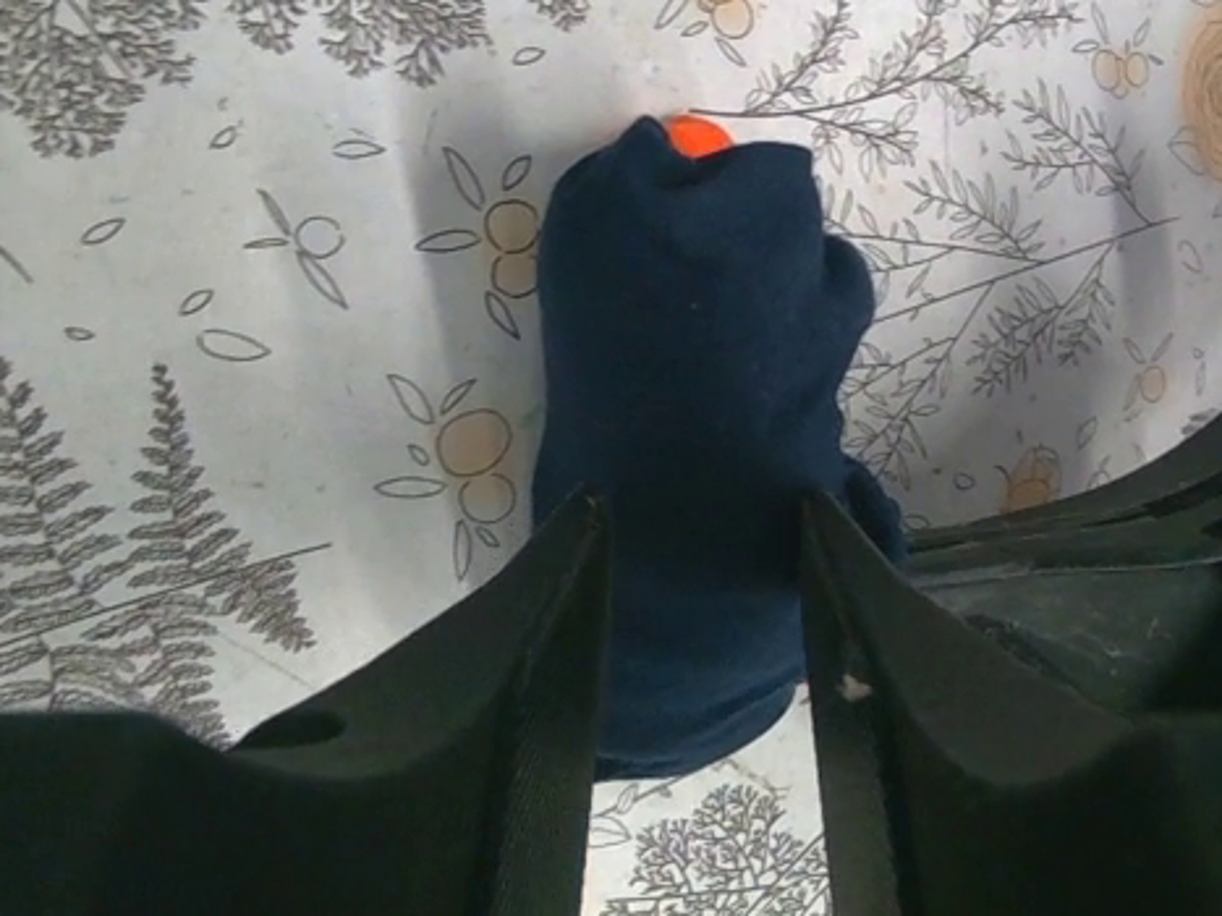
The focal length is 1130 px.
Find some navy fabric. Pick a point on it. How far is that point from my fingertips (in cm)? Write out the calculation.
Where the fingertips would meet: at (708, 510), depth ≈ 14.9 cm
Navy fabric: at (707, 297), depth ≈ 14.6 cm
Ahead = object depth − fingertip depth = 14.6 − 14.9 = -0.3 cm
Right of the fingertips ≈ 0.0 cm
Down from the fingertips ≈ -2.8 cm
Distance = √(ahead² + right² + down²) = √((-0.3)² + 0.0² + (-2.8)²) = 2.8 cm
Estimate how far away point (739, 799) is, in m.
0.22
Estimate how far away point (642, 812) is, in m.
0.21
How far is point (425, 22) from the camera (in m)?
0.18
